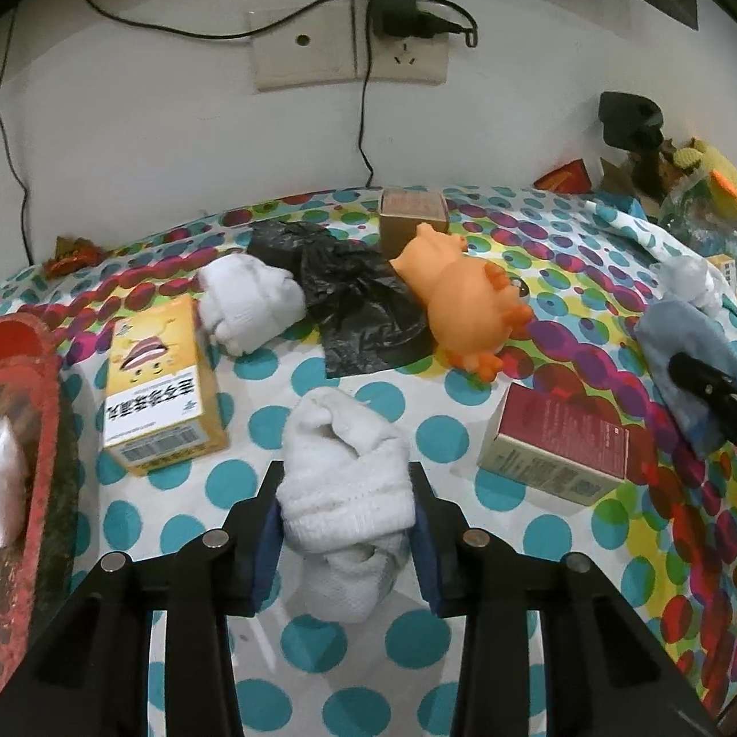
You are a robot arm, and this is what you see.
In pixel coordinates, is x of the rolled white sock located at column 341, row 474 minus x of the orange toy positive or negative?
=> negative
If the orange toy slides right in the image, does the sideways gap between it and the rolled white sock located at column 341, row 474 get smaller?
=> no
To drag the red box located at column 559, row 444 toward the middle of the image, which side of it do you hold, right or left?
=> left
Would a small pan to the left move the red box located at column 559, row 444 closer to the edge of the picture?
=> yes
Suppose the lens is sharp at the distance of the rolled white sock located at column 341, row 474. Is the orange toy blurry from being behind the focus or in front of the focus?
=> behind the focus
